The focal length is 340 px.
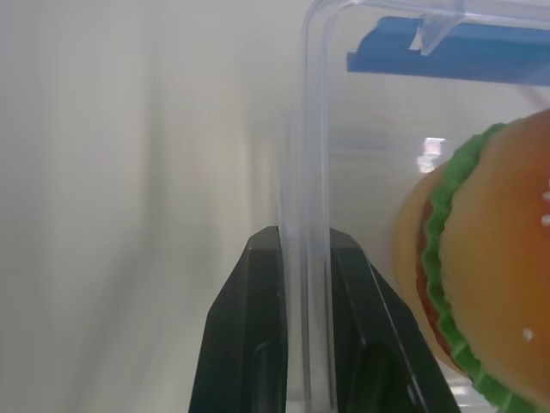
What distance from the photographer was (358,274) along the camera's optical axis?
0.234 feet

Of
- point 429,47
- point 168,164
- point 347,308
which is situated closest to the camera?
point 347,308

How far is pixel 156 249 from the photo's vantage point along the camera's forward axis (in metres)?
0.135

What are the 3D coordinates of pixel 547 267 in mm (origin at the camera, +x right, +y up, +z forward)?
(57, -12, 69)

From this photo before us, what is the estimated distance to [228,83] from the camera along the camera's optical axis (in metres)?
0.156

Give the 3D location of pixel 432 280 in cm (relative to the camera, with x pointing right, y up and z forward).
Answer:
(4.6, -2.2, 9.9)

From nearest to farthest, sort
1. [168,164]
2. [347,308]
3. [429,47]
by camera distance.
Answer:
[347,308]
[429,47]
[168,164]

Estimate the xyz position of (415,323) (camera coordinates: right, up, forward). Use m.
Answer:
(0.027, -0.022, 0.064)

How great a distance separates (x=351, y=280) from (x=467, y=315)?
1.64 inches

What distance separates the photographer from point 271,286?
0.067 meters

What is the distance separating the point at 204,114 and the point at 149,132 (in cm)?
2.5

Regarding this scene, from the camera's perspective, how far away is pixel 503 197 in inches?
3.19

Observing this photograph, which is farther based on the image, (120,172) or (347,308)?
(120,172)

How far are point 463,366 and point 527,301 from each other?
3.0cm

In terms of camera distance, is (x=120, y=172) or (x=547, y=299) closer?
(x=547, y=299)

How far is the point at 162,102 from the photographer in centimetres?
14.8

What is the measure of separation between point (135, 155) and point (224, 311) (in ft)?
0.328

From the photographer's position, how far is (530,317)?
0.074 m

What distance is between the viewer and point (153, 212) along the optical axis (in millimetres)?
138

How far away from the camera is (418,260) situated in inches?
4.43

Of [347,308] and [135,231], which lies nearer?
[347,308]

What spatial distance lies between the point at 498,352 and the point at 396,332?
43 millimetres
